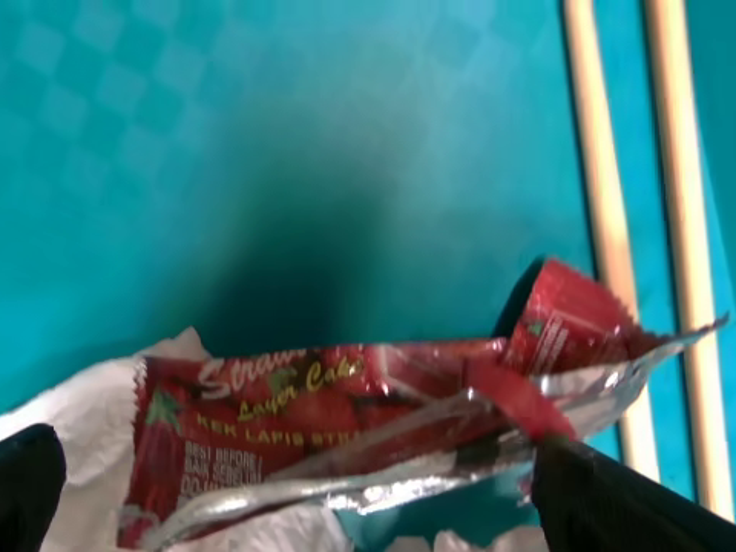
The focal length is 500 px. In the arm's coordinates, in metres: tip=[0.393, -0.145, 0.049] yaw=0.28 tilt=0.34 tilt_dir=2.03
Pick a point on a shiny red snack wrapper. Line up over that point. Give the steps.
Shiny red snack wrapper: at (361, 416)
Where the gripper would land: (306, 383)
Error right in the image ≈ 0.015 m
Error up in the image ≈ -0.007 m
Image right, in the arm's axes = (cos(yaw), sin(yaw)) = (cos(0.28), sin(0.28)) = (0.961, 0.276)
Image up, in the arm's axes = (-sin(yaw), cos(yaw)) = (-0.276, 0.961)
Move = error right · image right + error up · image up = 0.015 · (0.961, 0.276) + (-0.007) · (-0.276, 0.961) = (0.016, -0.003) m
Goal = tip + move = (0.393, -0.145) + (0.016, -0.003) = (0.409, -0.148) m
Length of the move = √(0.016² + (-0.003)²) = 0.016 m
Already lined up (within 0.02 m)? 0.016 < 0.02, so yes
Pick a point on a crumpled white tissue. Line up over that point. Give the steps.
Crumpled white tissue: at (69, 422)
Where the gripper would land: (306, 383)
Error right in the image ≈ -0.066 m
Error up in the image ≈ -0.012 m
Image right, in the arm's axes = (cos(yaw), sin(yaw)) = (cos(0.28), sin(0.28)) = (0.961, 0.276)
Image up, in the arm's axes = (-sin(yaw), cos(yaw)) = (-0.276, 0.961)
Move = error right · image right + error up · image up = -0.066 · (0.961, 0.276) + (-0.012) · (-0.276, 0.961) = (-0.060, -0.030) m
Goal = tip + move = (0.393, -0.145) + (-0.060, -0.030) = (0.333, -0.175) m
Length of the move = √((-0.060)² + (-0.030)²) = 0.067 m
Already lined up (within 0.02 m)? 0.067 ≥ 0.02, so no
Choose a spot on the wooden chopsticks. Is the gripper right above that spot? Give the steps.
Wooden chopsticks: at (606, 200)
Where the gripper would land: (306, 383)
Error right in the image ≈ 0.077 m
Error up in the image ≈ 0.051 m
Image right, in the arm's axes = (cos(yaw), sin(yaw)) = (cos(0.28), sin(0.28)) = (0.961, 0.276)
Image up, in the arm's axes = (-sin(yaw), cos(yaw)) = (-0.276, 0.961)
Move = error right · image right + error up · image up = 0.077 · (0.961, 0.276) + 0.051 · (-0.276, 0.961) = (0.060, 0.070) m
Goal = tip + move = (0.393, -0.145) + (0.060, 0.070) = (0.453, -0.075) m
Length of the move = √(0.060² + 0.070²) = 0.092 m
Lined up (within 0.02 m)? 0.092 ≥ 0.02, so no
